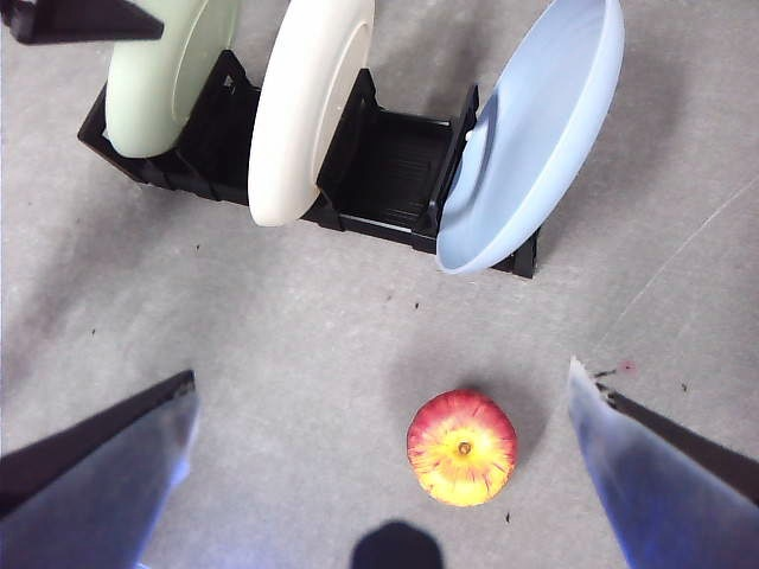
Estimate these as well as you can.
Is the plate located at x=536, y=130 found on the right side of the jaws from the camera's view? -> yes
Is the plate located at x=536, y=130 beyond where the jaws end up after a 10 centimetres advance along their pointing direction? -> yes
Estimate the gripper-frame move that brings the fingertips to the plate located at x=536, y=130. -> right by 9.6 centimetres; up by 3.9 centimetres; forward by 24.5 centimetres
